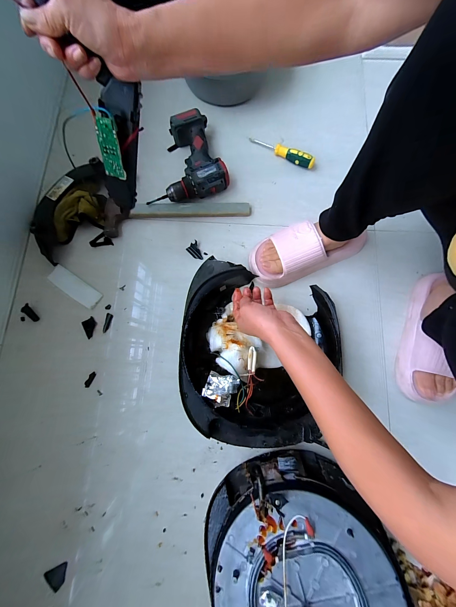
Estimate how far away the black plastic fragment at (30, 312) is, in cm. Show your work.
Endpoints: (23, 306), (38, 321)
Actual size ≈ 4.6 cm
Apparent size = sqrt((38 - 23)^2 + (321 - 306)^2) = 21 px
Focal length ≈ 240 px
Distance from the camera = focal length * actual size / apparent size = 240 * 4.6 / 21 = 52.6 cm
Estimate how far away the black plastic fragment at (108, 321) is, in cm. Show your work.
Endpoints: (109, 312), (104, 333)
Actual size ≈ 4.6 cm
Apparent size = sqrt((109 - 104)^2 + (333 - 312)^2) = 22 px
Distance from the camera = focal length * actual size / apparent size = 240 * 4.6 / 22 = 50.2 cm
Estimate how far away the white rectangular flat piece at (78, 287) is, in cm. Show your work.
Endpoints: (52, 271), (97, 303)
Actual size ≈ 12.2 cm
Apparent size = sqrt((97 - 52)^2 + (303 - 271)^2) = 55 px
Distance from the camera = focal length * actual size / apparent size = 240 * 12.2 / 55 = 53.2 cm
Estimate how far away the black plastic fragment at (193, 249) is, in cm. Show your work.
Endpoints: (194, 240), (202, 260)
Actual size ≈ 4.8 cm
Apparent size = sqrt((202 - 194)^2 + (260 - 240)^2) = 22 px
Distance from the camera = focal length * actual size / apparent size = 240 * 4.8 / 22 = 52.4 cm
